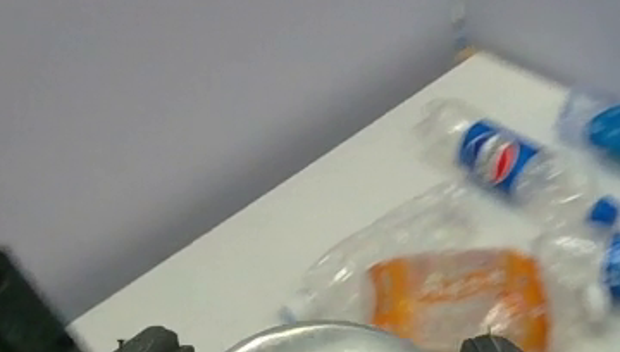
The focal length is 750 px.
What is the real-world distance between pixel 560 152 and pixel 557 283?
224 mm

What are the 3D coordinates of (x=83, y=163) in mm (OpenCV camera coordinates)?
(-222, -11, 750)

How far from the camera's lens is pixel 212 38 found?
77.9 cm

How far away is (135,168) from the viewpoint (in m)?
0.788

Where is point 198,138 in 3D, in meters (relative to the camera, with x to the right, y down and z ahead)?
(-0.119, -0.038, 0.819)

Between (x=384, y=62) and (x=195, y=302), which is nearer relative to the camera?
(x=195, y=302)

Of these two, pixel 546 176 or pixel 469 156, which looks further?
pixel 469 156

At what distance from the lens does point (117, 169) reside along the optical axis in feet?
2.546

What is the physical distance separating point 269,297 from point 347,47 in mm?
323

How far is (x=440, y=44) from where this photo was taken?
0.976m

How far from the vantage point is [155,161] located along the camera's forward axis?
2.626 feet

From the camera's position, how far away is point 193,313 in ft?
2.409

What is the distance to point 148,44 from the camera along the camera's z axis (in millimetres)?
739

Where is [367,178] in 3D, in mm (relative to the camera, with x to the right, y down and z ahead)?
(64, 4, 827)

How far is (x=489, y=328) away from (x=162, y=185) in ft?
1.323

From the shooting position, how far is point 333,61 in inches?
34.78

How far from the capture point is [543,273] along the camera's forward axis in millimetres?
602

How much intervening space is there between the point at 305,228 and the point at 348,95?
208 mm

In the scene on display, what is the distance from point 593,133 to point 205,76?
39.7 cm

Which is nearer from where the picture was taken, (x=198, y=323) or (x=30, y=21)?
(x=30, y=21)

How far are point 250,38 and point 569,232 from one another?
1.247ft

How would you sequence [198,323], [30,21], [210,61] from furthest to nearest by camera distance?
[210,61]
[198,323]
[30,21]

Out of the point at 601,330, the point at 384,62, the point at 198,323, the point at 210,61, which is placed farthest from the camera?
the point at 384,62
